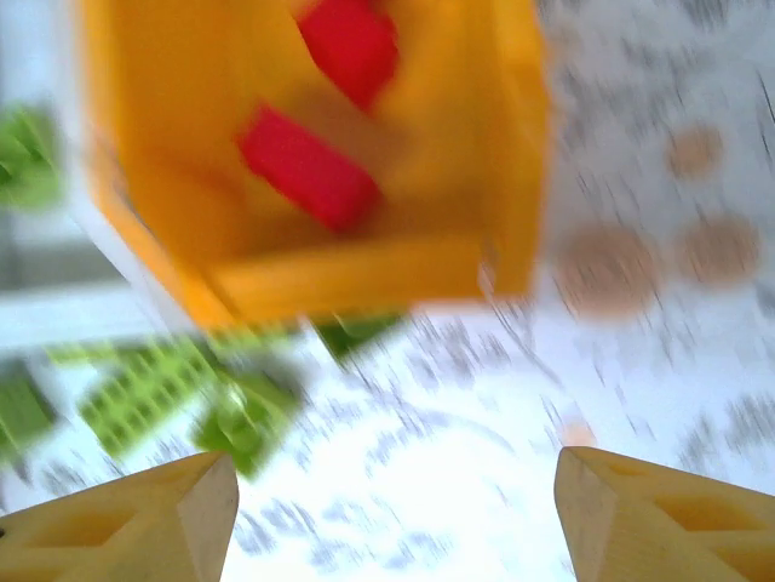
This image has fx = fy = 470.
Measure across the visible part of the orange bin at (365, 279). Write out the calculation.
Physical span ≈ 12.2 cm
Edge pixels: (89, 166), (545, 166)
Span in the image = 545 - 89 = 456 px
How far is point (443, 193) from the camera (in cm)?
19.0
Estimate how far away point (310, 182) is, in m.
0.17
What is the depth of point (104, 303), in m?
0.17
